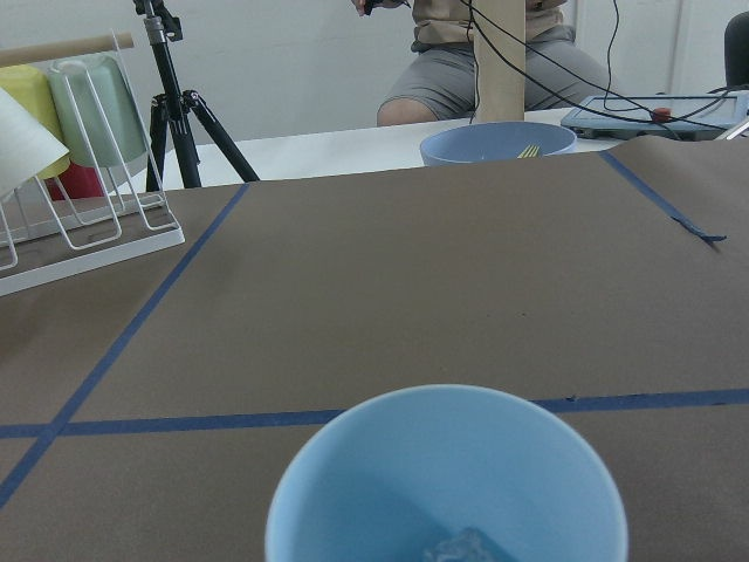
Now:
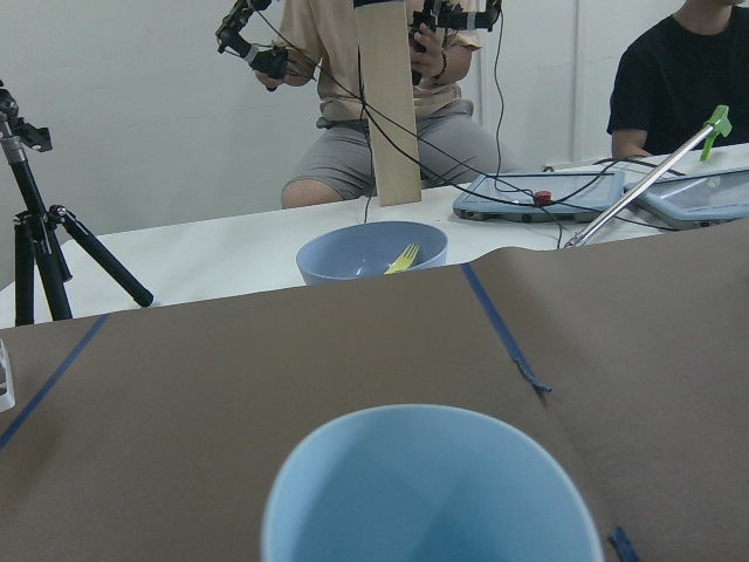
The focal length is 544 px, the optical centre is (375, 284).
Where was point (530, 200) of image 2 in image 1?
[647, 117]
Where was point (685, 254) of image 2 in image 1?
out of view
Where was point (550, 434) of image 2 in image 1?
[727, 272]
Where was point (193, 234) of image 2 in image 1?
[294, 145]
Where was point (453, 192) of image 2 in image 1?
[557, 113]
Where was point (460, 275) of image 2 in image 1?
[598, 159]
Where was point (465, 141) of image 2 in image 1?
[568, 65]
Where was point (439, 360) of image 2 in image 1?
[594, 218]
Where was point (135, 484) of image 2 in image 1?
[317, 294]
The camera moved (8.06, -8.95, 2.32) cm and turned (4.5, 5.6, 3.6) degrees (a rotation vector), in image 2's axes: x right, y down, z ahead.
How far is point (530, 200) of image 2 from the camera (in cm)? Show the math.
In image 1: (647, 117)
Lens distortion: small
With the camera's turn undone = (647, 117) rotated by (-4.5, -5.6, -3.6) degrees = (570, 155)
Parallax in y = 155 - 200 = -45 px
Pixels from centre = 155 - 284 = -129 px
Depth = (focal length * move down - pixels from centre * move ahead) / parallax = (544 * (-8.95) - (-129) * 2.32) / (-45) = (-4868.8 - (-299.28)) / (-45) = -4569.52 / (-45) = 101.5 cm
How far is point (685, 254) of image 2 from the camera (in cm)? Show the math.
In image 1: out of view, so can't triangulate
Estimated depth ~ 55.6 cm
